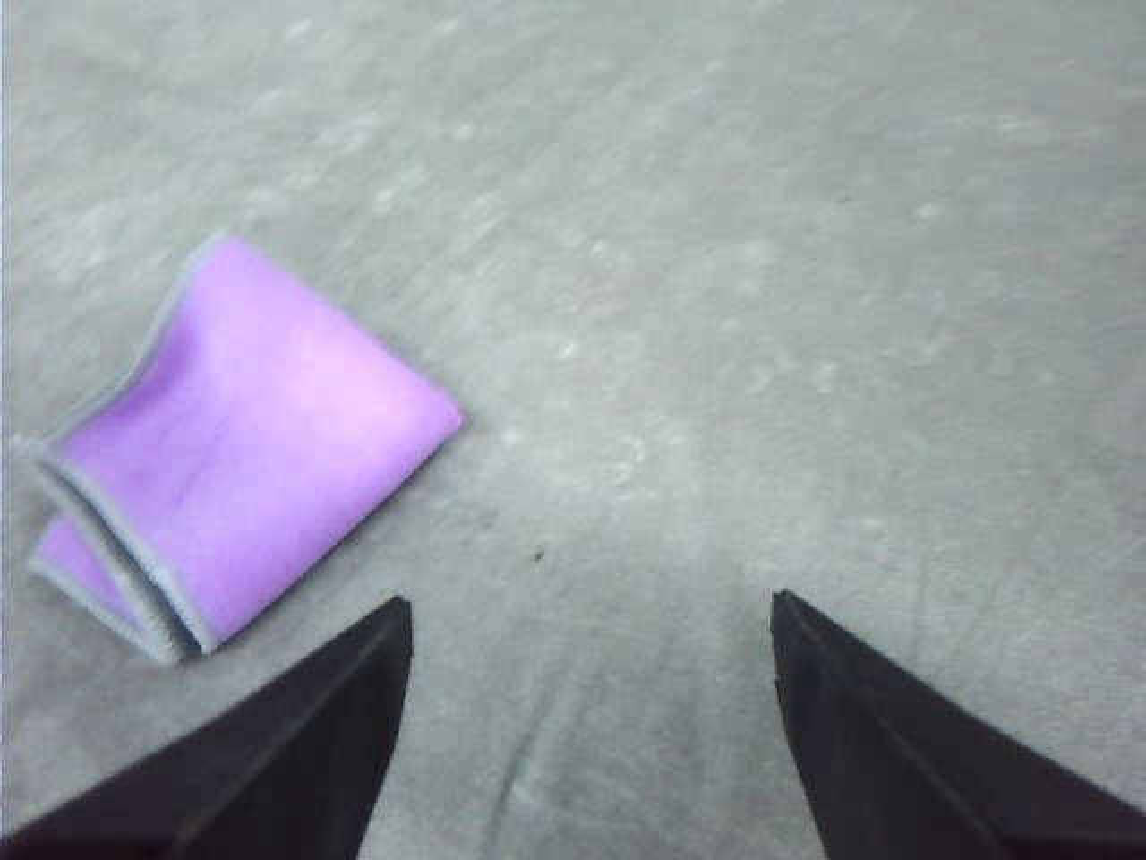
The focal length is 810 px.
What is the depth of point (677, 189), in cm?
41.9
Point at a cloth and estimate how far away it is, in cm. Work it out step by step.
Position in the image: (242, 450)
Opposite edges: (76, 602), (349, 315)
Apparent size = √((349 − 76)² + (602 − 315)²) = 396 px
Actual size ≈ 14.5 cm
Depth = focal length × actual size / apparent size = 810 × 14.5 / 396 = 29.7 cm
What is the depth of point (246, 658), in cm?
27.6
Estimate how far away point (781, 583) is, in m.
0.280
